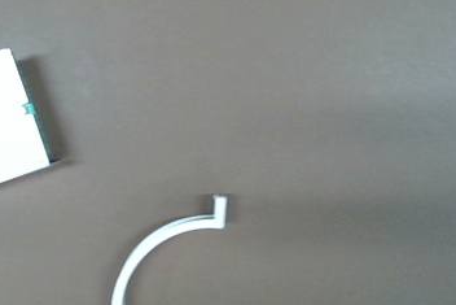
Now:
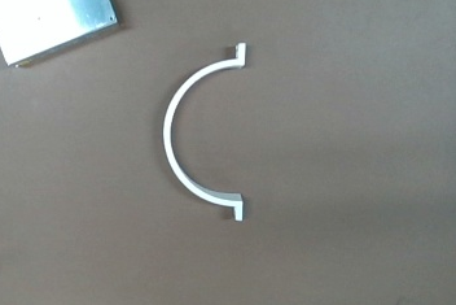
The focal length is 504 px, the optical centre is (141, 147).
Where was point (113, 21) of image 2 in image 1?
[44, 164]
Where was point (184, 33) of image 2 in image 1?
[146, 173]
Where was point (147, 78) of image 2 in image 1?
[95, 230]
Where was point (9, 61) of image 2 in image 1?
out of view
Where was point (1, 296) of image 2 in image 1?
out of view
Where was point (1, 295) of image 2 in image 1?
out of view
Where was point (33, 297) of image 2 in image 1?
out of view
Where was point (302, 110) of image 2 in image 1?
[304, 284]
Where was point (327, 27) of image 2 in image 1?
[342, 175]
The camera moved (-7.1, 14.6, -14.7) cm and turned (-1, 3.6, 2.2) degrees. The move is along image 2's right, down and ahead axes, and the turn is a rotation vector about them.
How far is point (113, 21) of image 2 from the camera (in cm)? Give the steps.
Same point in image 1: (44, 164)
Lens distortion: small
Corrected for the turn = (44, 164) rotated by (1, -3.6, -2.2) degrees = (11, 160)
Disparity in y = 160 − 21 = 139 px
Pixels from centre = 160 − 147 = 13 px
Depth = (focal length × move down − pixels from centre × move ahead) ÷ disparity = (504 × 14.6 − 13 × (-14.7)) ÷ 139 = (7358.4 − (-191.1)) ÷ 139 = 7549.5 ÷ 139 = 54.3 cm
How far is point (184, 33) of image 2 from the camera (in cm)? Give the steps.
Same point in image 1: (146, 173)
Lens distortion: small
Corrected for the turn = (146, 173) rotated by (1, -3.6, -2.2) degrees = (115, 165)
Disparity in y = 165 − 33 = 132 px
Pixels from centre = 165 − 147 = 18 px
Depth = (focal length × move down − pixels from centre × move ahead) ÷ disparity = (504 × 14.6 − 18 × (-14.7)) ÷ 132 = (7358.4 − (-264.6)) ÷ 132 = 7623 ÷ 132 = 57.8 cm
